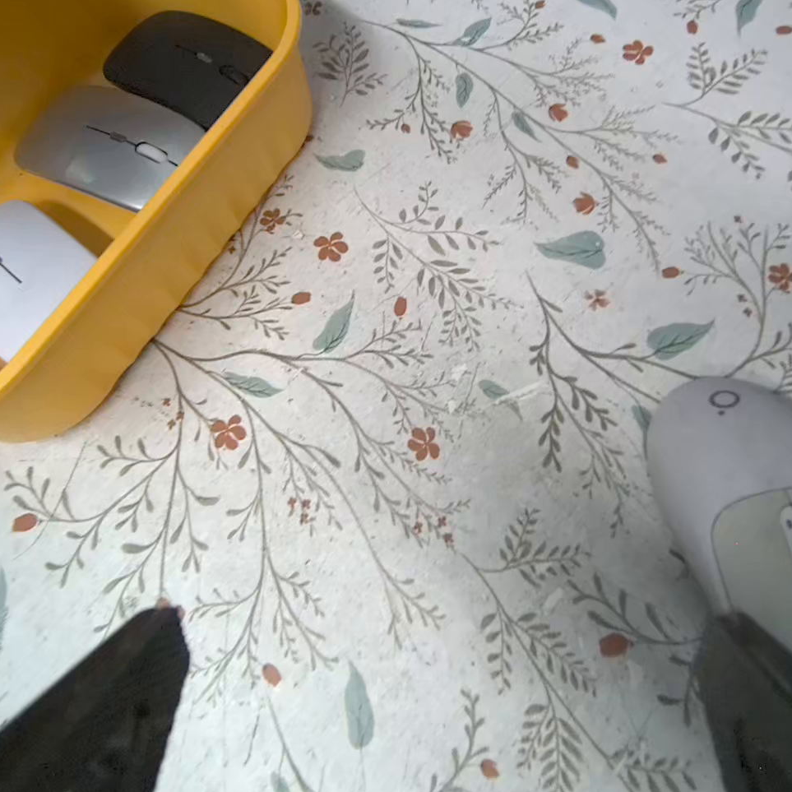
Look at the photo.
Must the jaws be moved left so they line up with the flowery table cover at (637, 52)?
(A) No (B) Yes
A
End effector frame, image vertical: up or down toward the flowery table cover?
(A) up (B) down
A
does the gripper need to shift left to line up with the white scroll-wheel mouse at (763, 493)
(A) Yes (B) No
B
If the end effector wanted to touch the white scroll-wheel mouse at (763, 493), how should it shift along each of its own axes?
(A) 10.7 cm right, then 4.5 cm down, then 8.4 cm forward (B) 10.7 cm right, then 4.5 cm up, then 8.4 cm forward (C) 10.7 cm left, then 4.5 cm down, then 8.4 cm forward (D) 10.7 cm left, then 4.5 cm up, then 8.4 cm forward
A
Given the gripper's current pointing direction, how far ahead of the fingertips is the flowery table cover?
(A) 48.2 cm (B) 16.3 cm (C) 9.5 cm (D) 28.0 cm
D
